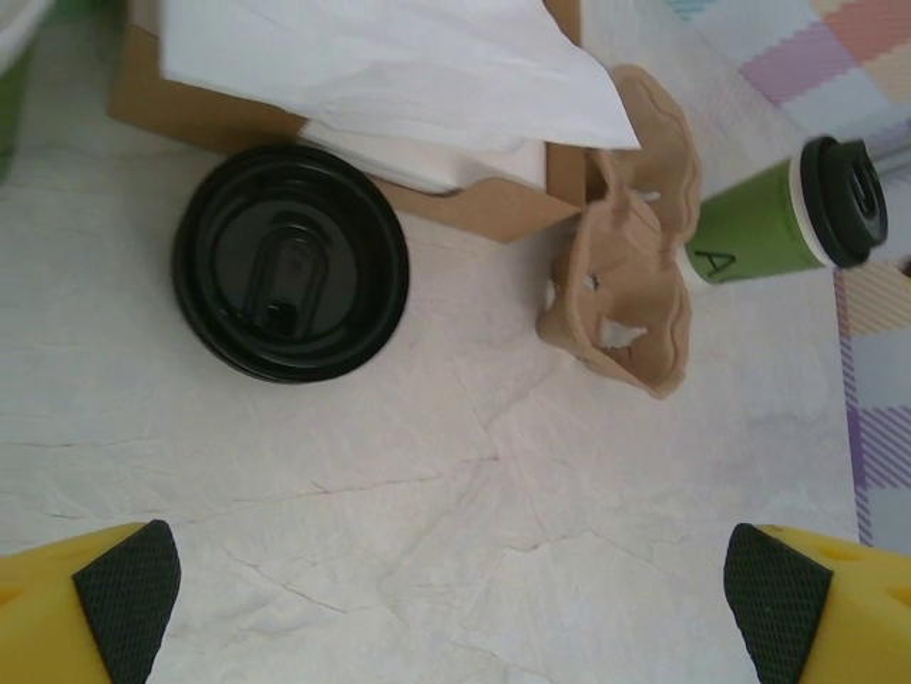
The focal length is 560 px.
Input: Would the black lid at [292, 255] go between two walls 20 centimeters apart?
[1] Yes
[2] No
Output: [1] Yes
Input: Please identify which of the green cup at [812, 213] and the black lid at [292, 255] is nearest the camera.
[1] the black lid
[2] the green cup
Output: [1] the black lid
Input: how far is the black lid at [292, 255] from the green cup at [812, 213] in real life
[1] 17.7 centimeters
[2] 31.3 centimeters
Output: [2] 31.3 centimeters
